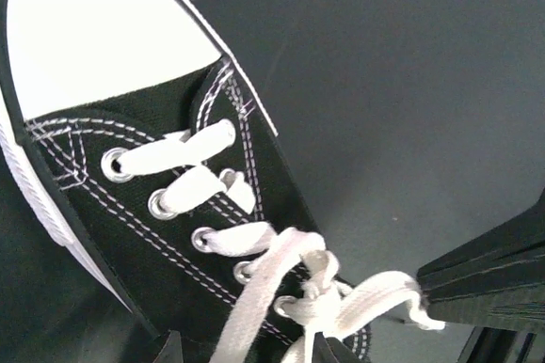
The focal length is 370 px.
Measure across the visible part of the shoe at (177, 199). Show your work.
Physical size ~ 8.7 cm
Edge pixels: (88, 270), (272, 124)
Apparent size = sqrt((272 - 88)**2 + (270 - 124)**2) = 235 px
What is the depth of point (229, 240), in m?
0.11
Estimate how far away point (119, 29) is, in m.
0.11
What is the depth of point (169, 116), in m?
0.12
